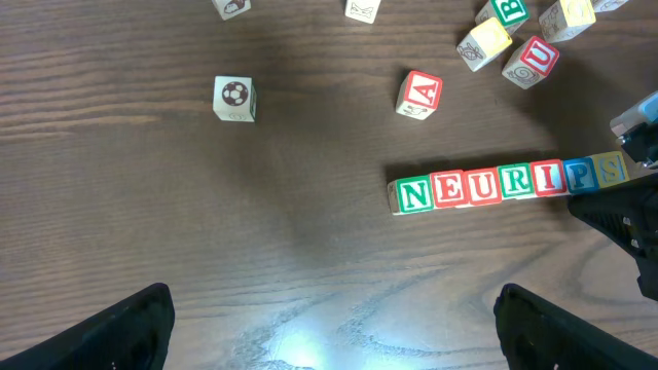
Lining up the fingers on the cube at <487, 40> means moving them 0.14 m to the right and 0.06 m up.
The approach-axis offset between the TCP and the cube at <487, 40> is 0.25 m.
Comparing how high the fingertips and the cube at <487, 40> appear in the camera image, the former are lower.
